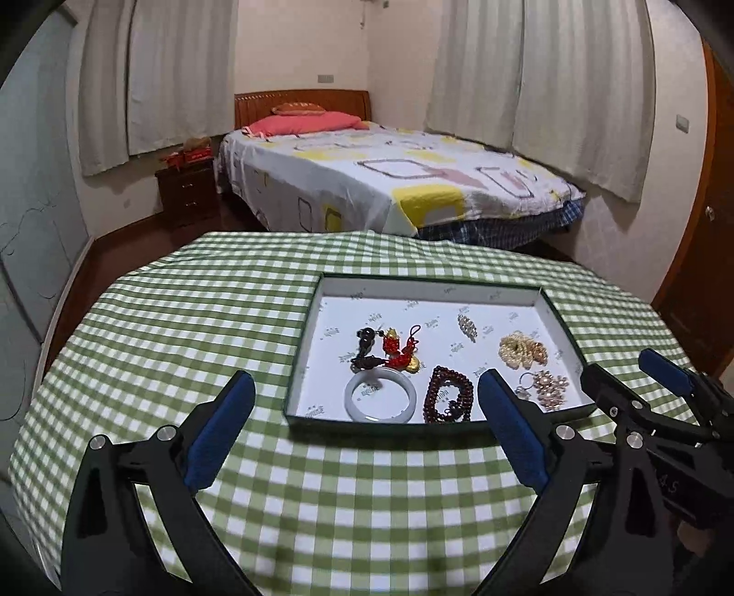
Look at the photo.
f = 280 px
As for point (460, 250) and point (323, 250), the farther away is point (460, 250).
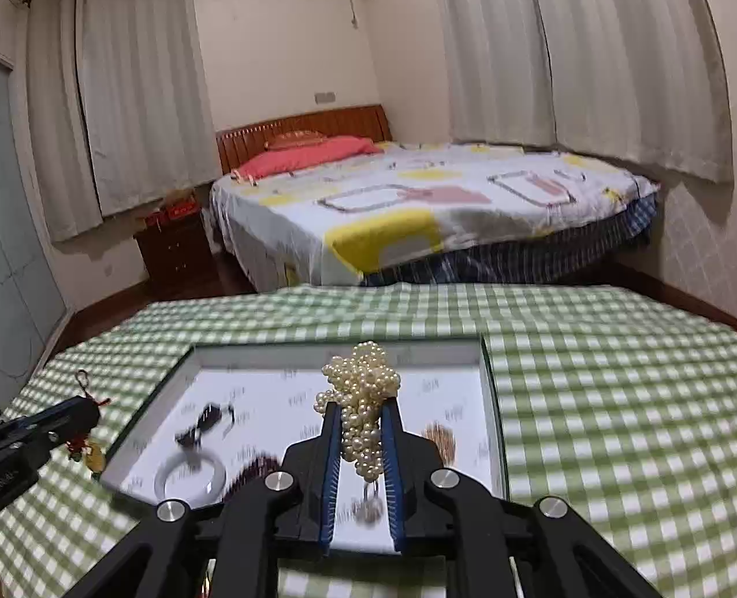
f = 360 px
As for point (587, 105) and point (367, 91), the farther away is point (367, 91).
